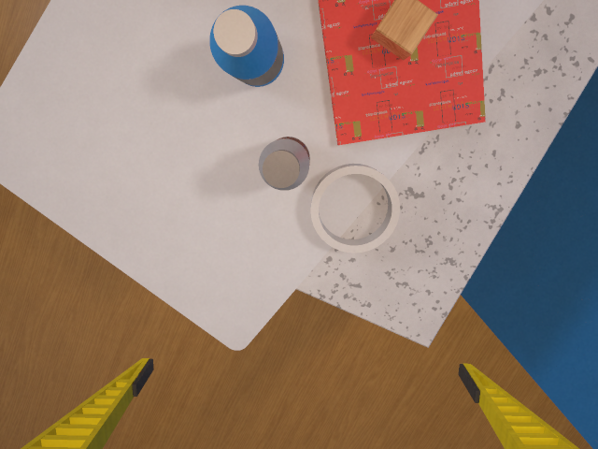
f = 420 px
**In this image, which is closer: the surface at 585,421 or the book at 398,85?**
book at 398,85

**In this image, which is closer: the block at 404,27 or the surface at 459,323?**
block at 404,27

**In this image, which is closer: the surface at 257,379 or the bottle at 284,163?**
bottle at 284,163

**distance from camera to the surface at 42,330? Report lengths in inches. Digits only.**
49.6

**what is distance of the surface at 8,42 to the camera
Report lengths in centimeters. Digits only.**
106.7

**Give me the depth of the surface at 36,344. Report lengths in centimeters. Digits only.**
127.1

